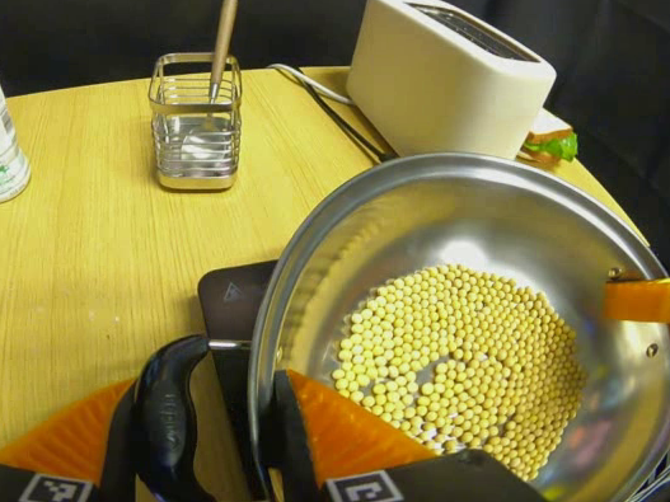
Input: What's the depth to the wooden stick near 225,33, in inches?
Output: around 12.0 in
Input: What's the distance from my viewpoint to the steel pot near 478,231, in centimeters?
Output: around 26.7 cm
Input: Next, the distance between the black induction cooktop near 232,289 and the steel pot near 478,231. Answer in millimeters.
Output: around 166 mm
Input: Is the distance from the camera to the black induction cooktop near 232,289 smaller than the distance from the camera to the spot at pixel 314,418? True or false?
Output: false
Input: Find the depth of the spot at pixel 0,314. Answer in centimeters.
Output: around 21.8 cm
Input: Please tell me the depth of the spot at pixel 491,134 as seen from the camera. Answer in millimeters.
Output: around 328 mm
